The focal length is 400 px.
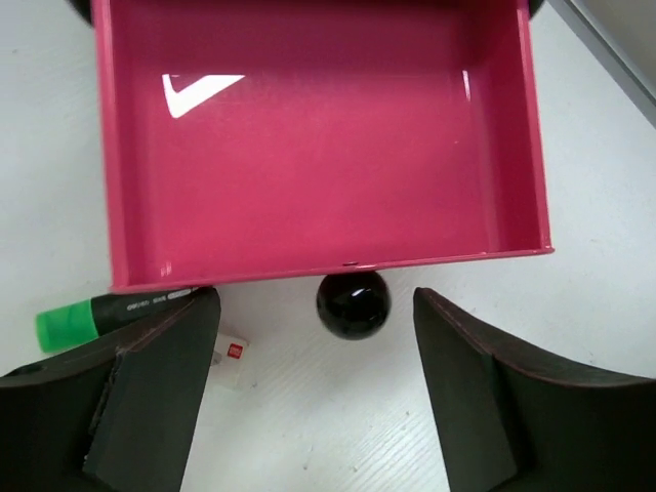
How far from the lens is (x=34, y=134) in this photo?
279mm

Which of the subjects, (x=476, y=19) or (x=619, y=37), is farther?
(x=619, y=37)

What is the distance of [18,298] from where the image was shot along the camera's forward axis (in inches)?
9.99

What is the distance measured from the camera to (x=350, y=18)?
182 millimetres

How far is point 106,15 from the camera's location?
5.63 inches

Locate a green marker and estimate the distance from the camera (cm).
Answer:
(92, 316), 24.3 cm

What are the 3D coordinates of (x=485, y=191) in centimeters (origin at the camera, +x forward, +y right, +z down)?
(19.7, 7.6, -3.0)

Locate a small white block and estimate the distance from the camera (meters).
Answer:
(231, 359), 0.262 meters

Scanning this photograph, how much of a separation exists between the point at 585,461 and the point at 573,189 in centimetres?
35.9

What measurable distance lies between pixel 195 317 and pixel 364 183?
100mm

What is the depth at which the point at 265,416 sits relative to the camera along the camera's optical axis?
0.266 meters

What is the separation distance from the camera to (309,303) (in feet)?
0.943

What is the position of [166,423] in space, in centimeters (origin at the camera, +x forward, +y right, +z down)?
(10.3, -4.3, 4.5)

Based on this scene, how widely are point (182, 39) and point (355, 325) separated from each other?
14.2 centimetres

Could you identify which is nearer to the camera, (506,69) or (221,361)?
(506,69)

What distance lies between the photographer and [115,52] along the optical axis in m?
0.147

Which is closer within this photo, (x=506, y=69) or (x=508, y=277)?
(x=506, y=69)

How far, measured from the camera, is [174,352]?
10.8 centimetres

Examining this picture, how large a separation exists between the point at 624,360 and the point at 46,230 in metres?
0.446
